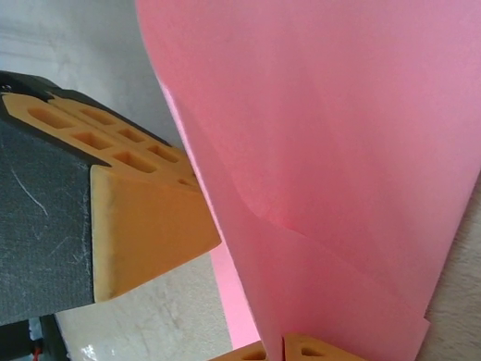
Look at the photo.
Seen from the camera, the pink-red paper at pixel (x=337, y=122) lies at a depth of 3.2 inches.
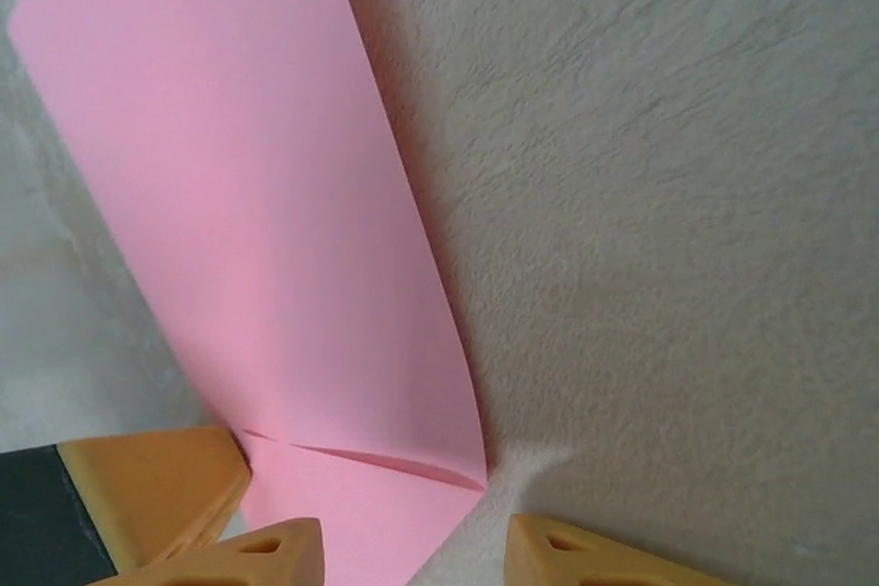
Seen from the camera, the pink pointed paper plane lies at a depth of 4.2 inches.
